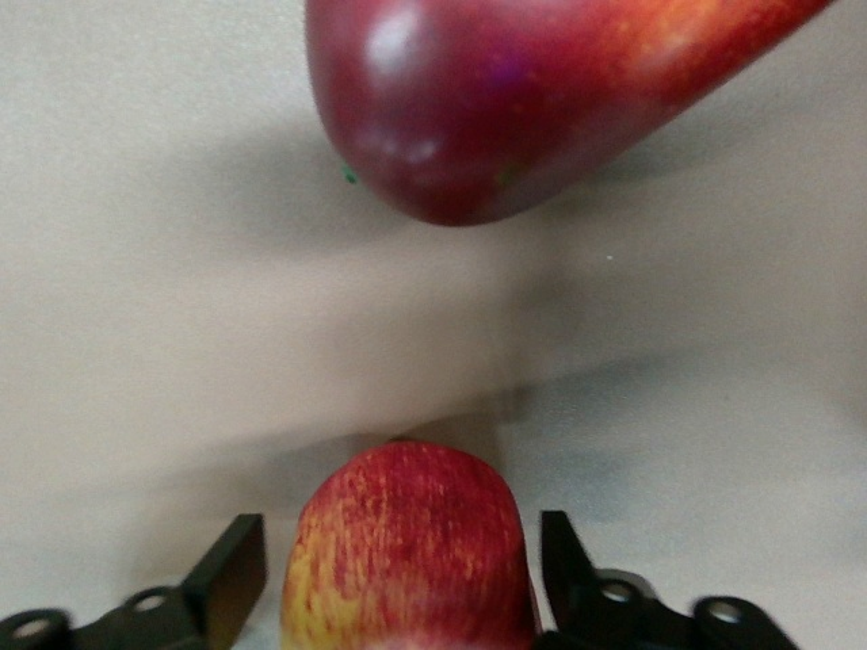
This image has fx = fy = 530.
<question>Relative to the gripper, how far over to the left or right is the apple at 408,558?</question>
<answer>0.004 m right</answer>
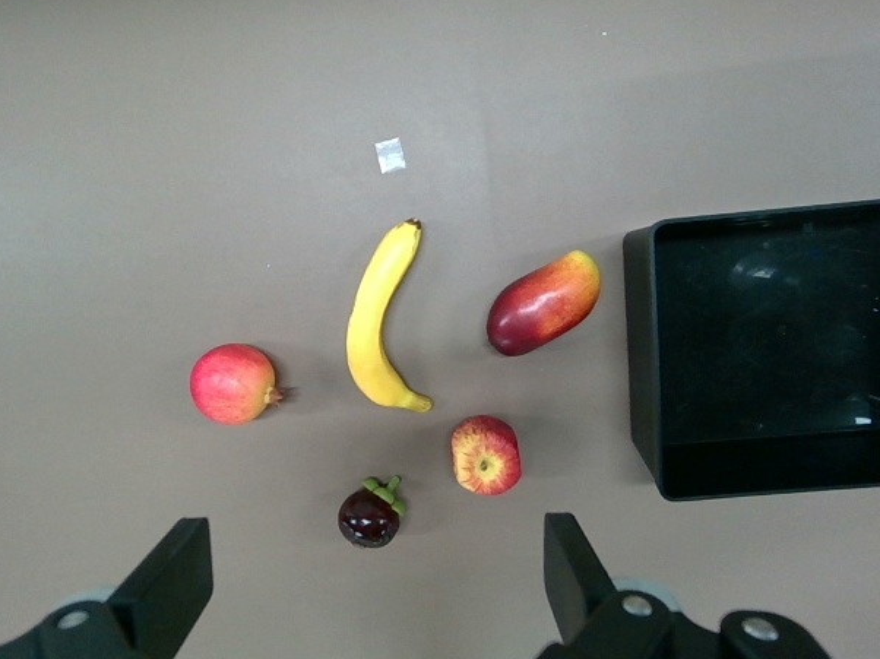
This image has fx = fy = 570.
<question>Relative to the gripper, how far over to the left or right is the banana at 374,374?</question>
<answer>0.030 m left</answer>
